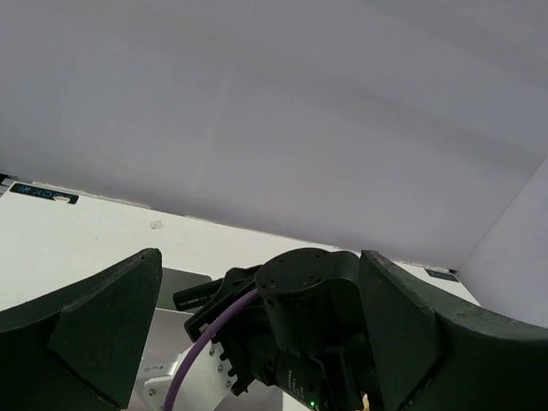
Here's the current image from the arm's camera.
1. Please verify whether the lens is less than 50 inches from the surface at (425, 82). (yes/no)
yes
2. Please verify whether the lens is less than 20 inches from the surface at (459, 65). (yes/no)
no
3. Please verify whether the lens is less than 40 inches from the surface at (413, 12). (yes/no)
yes
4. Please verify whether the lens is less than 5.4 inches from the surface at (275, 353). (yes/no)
no
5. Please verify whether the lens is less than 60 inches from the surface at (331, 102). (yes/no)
yes
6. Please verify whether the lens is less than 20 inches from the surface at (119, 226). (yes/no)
no
